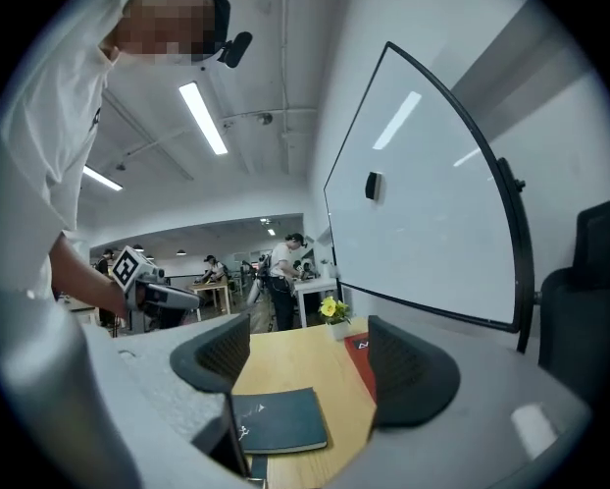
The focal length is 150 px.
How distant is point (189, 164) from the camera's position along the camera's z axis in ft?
8.750

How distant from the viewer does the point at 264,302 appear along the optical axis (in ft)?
14.063

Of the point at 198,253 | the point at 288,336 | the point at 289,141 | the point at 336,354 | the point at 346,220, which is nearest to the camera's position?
the point at 336,354

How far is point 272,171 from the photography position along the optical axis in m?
3.352

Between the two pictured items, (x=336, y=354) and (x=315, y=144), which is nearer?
(x=336, y=354)

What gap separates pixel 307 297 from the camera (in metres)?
2.931

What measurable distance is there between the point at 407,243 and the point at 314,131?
2.426 m

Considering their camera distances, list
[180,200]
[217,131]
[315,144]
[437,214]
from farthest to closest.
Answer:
[180,200] > [315,144] > [217,131] > [437,214]

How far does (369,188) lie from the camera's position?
0.583 m

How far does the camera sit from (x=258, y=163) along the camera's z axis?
3039 millimetres

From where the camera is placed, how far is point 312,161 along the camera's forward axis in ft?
8.152

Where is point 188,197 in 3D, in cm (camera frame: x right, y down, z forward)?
(-293.1, -117.9, 310.1)

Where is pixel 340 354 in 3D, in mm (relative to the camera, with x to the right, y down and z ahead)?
(109, 338, 386)

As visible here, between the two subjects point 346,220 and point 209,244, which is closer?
point 346,220

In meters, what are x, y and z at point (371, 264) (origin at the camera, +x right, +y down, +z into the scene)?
(0.335, 0.102, 0.709)

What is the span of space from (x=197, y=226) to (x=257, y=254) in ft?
7.211

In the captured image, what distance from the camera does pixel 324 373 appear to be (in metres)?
0.312

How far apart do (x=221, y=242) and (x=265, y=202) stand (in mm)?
2803

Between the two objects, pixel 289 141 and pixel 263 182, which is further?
pixel 263 182

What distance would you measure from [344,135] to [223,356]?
1.489 m

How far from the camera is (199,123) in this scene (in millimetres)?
1334

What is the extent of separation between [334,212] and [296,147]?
208.8 centimetres

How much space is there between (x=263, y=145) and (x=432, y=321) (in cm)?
336.1
